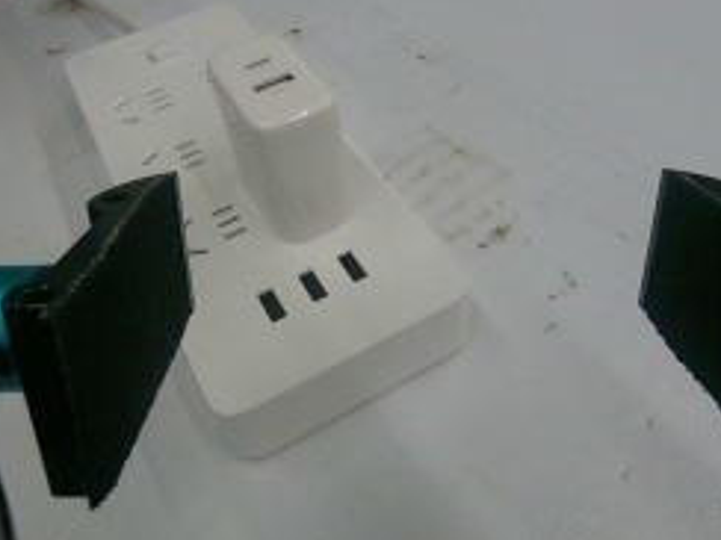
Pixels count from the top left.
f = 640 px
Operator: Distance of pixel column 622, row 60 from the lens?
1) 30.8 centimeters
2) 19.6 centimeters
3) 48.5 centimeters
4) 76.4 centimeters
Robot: 1
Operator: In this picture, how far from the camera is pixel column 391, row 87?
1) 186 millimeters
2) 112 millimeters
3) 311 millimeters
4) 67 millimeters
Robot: 3
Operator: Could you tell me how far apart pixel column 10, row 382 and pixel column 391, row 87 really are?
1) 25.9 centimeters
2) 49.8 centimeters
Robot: 1
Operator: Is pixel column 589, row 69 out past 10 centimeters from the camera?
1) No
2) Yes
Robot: 2
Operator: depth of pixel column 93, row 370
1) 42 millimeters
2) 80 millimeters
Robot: 2
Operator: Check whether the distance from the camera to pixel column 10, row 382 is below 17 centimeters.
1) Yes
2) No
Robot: 1
